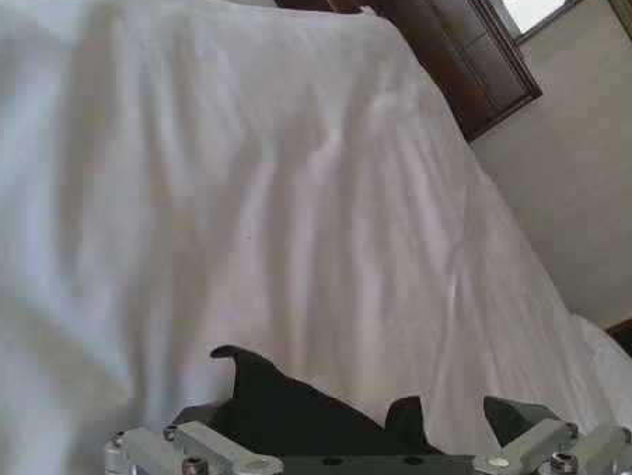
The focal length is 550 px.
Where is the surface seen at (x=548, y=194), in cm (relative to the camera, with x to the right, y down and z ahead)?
(138.3, -25.7, 326.3)

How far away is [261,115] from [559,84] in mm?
3061

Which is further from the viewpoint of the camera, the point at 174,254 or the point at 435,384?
the point at 435,384

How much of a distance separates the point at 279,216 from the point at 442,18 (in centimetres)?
260.9

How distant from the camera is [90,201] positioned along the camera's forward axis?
23.5 centimetres

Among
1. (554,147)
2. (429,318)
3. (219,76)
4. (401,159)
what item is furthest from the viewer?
(554,147)

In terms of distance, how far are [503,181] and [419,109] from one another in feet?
8.135

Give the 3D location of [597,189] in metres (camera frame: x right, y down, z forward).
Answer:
(1.642, -0.277, 3.189)

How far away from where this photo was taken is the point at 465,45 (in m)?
2.703

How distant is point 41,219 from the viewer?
208 mm

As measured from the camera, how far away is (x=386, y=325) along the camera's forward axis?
42.3 cm

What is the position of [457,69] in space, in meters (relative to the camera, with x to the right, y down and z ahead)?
(0.694, -0.819, 2.747)

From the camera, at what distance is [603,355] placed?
4.587ft

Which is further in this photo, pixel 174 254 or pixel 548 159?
pixel 548 159

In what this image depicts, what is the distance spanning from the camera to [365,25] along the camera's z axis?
1142 millimetres

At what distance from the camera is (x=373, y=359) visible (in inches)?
15.11

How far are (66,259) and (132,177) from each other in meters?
0.072

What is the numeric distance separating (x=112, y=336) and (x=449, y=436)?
0.288 m

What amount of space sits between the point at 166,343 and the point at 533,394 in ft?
1.845

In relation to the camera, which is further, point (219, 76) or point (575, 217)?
point (575, 217)

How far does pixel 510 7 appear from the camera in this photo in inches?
117.68

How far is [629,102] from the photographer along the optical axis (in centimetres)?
300.5

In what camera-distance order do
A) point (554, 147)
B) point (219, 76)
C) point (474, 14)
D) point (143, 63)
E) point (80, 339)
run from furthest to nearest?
point (554, 147) > point (474, 14) > point (219, 76) > point (143, 63) > point (80, 339)
